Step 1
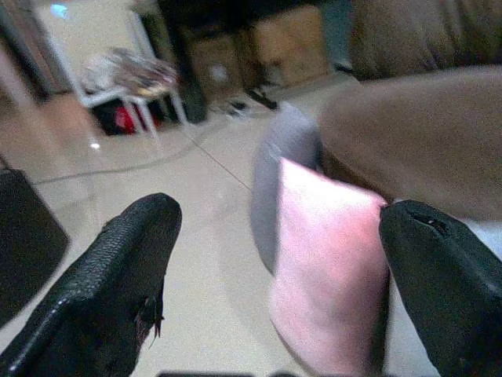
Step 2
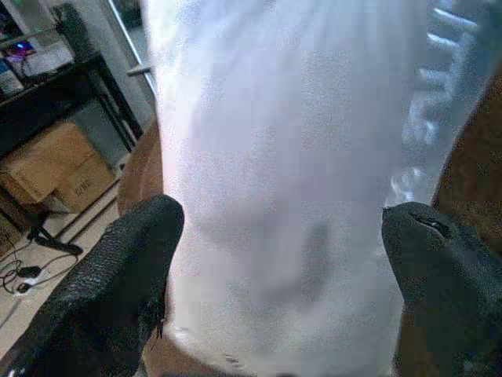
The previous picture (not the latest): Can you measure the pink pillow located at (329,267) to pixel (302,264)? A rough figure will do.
7 centimeters

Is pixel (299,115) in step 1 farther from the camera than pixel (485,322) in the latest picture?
yes

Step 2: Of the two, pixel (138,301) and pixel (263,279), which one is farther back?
pixel (263,279)

